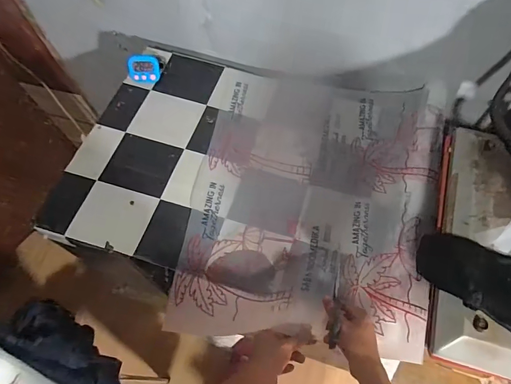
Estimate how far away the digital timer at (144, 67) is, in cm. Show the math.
Endpoints: (127, 69), (161, 69)
Real size: about 7.8 cm
Size in pixels = 161 - 127 = 34 px
Focal length: about 370 px
Depth = focal length * real size / size in pixels = 370 * 7.8 / 34 = 84.9 cm
